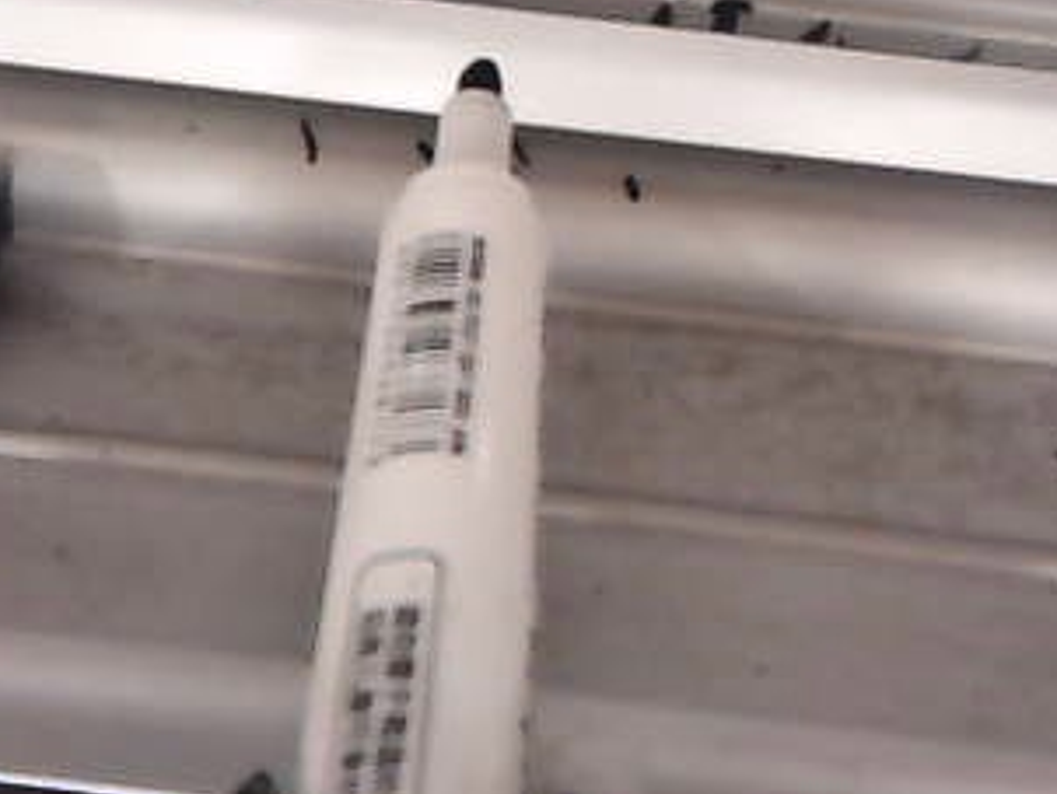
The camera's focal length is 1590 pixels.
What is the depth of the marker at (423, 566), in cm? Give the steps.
Physical size ≈ 1.4 cm
Edge pixels: (329, 560), (532, 573)
Apparent size = √((532 - 329)² + (573 - 560)²) = 203 px
Distance = focal length × physical size / apparent size = 1590 × 1.4 / 203 = 11.0 cm
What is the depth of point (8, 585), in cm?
13.6
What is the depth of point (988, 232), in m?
0.167
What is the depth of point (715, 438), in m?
0.152
